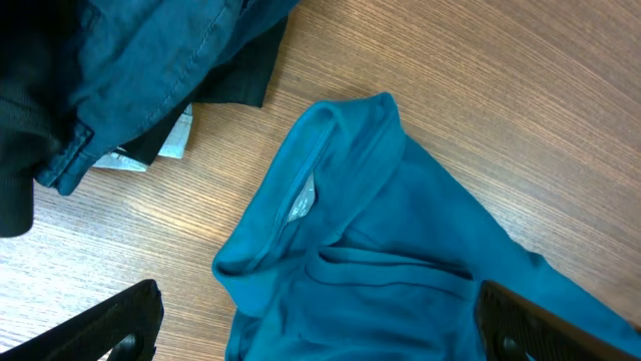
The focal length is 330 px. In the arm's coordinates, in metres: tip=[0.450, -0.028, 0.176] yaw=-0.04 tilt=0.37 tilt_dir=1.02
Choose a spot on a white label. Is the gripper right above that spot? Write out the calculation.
White label: at (301, 200)
Spot straight below the gripper: (280, 194)
Gap right in the image ≈ 0.017 m
Gap up in the image ≈ -0.005 m
Image right, in the arm's axes = (cos(yaw), sin(yaw)) = (cos(-0.04), sin(-0.04)) = (0.999, -0.040)
Image up, in the arm's axes = (-sin(yaw), cos(yaw)) = (0.040, 0.999)
Move = gap right × image right + gap up × image up = 0.017 × (0.999, -0.040) + (-0.005) × (0.040, 0.999) = (0.017, -0.006) m
New position = tip + move = (0.450, -0.028) + (0.017, -0.006) = (0.467, -0.034) m
Length of the move = √(0.017² + (-0.006)²) = 0.018 m
Lined up (within 0.02 m)? 0.018 < 0.02, so yes
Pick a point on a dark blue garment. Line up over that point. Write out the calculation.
Dark blue garment: at (150, 60)
Spot straight below the gripper: (280, 194)
Gap right in the image ≈ -0.073 m
Gap up in the image ≈ 0.086 m
Image right, in the arm's axes = (cos(yaw), sin(yaw)) = (cos(-0.04), sin(-0.04)) = (0.999, -0.040)
Image up, in the arm's axes = (-sin(yaw), cos(yaw)) = (0.040, 0.999)
Move = gap right × image right + gap up × image up = -0.073 × (0.999, -0.040) + 0.086 × (0.040, 0.999) = (-0.069, 0.089) m
New position = tip + move = (0.450, -0.028) + (-0.069, 0.089) = (0.381, 0.061) m
Length of the move = √((-0.069)² + 0.089²) = 0.113 m
Lined up to begin with (within 0.02 m)? 0.113 ≥ 0.02, so no
